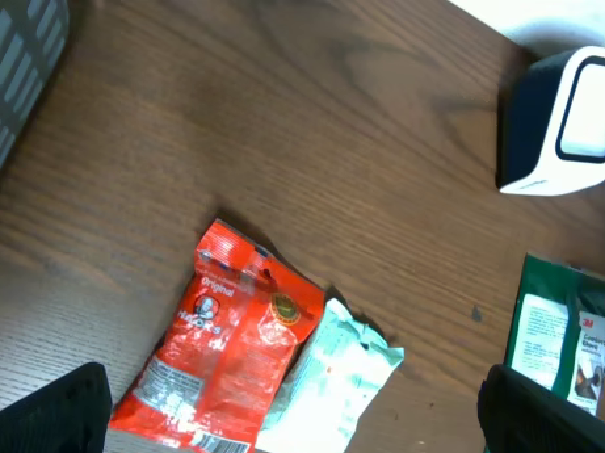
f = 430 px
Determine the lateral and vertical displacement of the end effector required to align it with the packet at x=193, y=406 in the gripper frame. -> Left 6.8 cm, down 16.4 cm
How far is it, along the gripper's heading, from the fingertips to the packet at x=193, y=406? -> Around 14.3 cm
